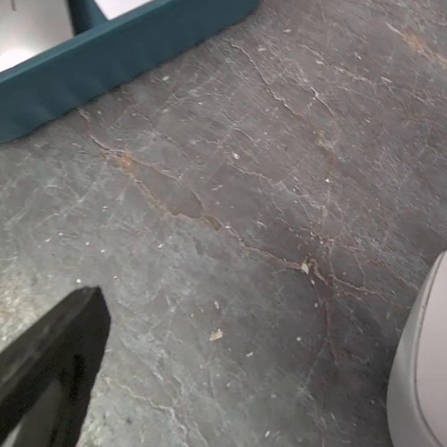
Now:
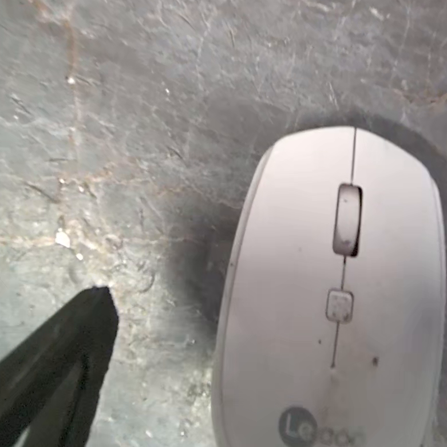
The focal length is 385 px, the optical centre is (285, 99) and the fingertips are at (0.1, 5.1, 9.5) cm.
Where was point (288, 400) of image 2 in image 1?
out of view
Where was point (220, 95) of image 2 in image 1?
[407, 216]
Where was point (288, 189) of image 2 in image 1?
out of view
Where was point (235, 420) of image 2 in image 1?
[424, 392]
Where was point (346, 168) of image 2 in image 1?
out of view
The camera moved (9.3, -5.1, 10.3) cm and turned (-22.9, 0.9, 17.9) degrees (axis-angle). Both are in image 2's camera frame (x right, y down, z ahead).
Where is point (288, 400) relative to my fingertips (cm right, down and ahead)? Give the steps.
In image 1: out of view, so can't triangulate
Depth ≈ 9.2 cm
Right of the camera ≈ 0.1 cm
Down from the camera ≈ 6.7 cm
Offset = (right, down, depth) − fingertips = (0.1, 6.7, 9.2) − (0.1, 5.1, 9.5) = (0.0, 1.6, -0.3) cm
Would the fingertips close on that exact spot? maybe
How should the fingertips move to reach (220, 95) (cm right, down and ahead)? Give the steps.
In image 1: (407, 216)
Lens distortion: small
Corrected for the turn = (407, 216) rotated by (22.9, -0.9, -17.9) degrees = (404, 20)
Shift in x = 404 − 220 = 184 px
Pixels from centre = 404 − 285 = 119 px
Depth = (focal length × move right − pixels from centre × move ahead) ÷ shift = (385 × 9.3 − 119 × 10.3) ÷ 184 = (3580.5 − 1225.7) ÷ 184 = 2354.8 ÷ 184 = 12.8 cm
Right of the camera = (x − centre x) × depth ÷ focal length = (220 − 285) × 12.8 ÷ 385 = -2.2 cm
Down from the camera = (y − centre y) × depth ÷ focal length = (95 − 99) × 12.8 ÷ 385 = -0.1 cm
Offset = (right, down, depth) − fingertips = (-2.2, -0.1, 12.8) − (0.1, 5.1, 9.5) = (-2.3, -5.2, 3.3) cm
Would the fingertips close on that exact spot? no
